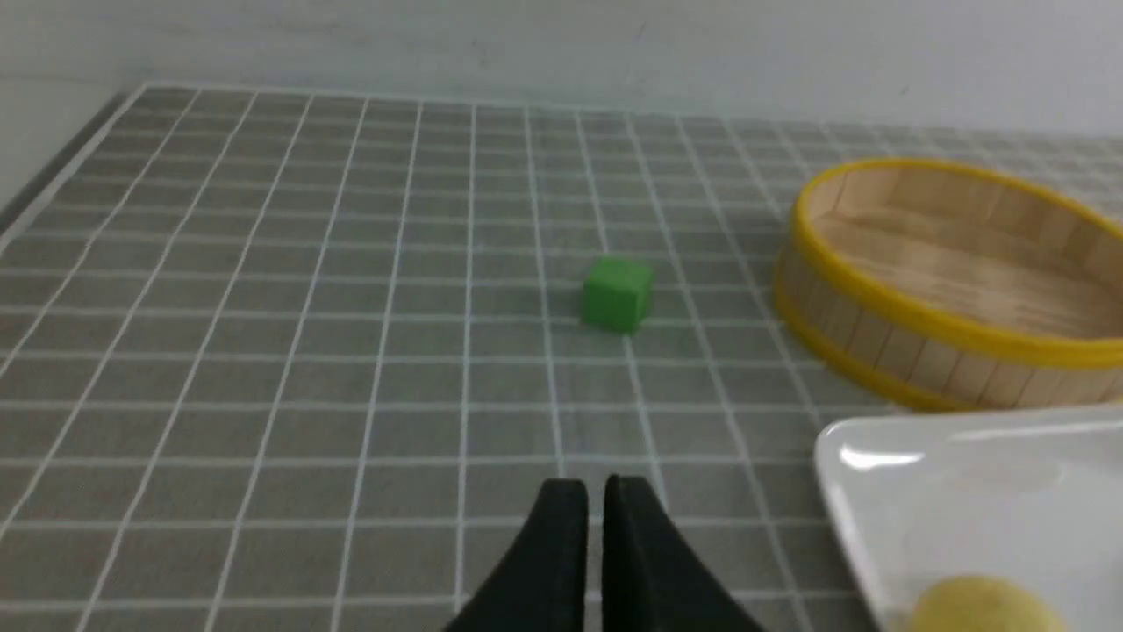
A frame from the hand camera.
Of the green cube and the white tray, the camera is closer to the white tray.
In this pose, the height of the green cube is 3.6 centimeters.
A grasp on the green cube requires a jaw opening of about 3.9 centimeters.
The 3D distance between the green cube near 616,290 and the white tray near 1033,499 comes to 23.8 centimeters.
